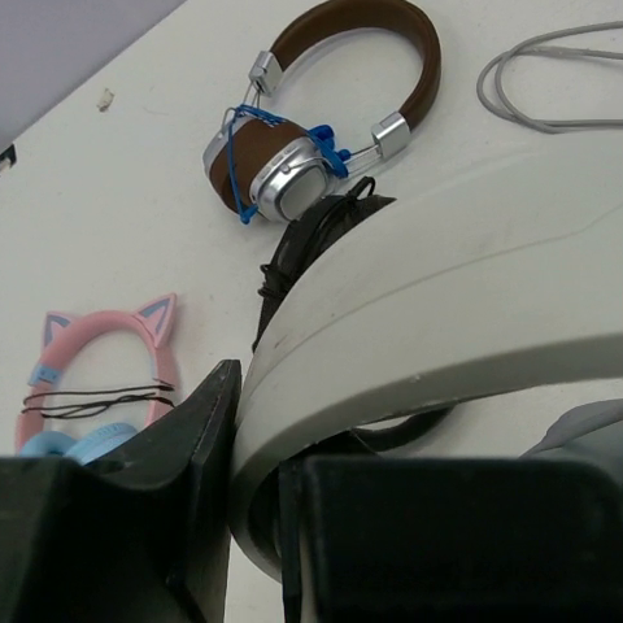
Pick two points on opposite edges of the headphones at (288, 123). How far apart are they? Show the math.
Physical size ~ 21.4 cm
Endpoints: (207, 176), (434, 29)
Apparent size = sqrt((434 - 207)**2 + (176 - 29)**2) = 270 px
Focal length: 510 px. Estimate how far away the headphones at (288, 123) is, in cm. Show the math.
Depth = focal length * physical size / apparent size = 510 * 21.4 / 270 = 40.4 cm
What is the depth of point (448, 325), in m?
0.062
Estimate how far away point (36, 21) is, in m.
0.545
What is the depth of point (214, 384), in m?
0.122
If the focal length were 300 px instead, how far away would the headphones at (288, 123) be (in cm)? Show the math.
Depth = focal length * physical size / apparent size = 300 * 21.4 / 270 = 23.8 cm
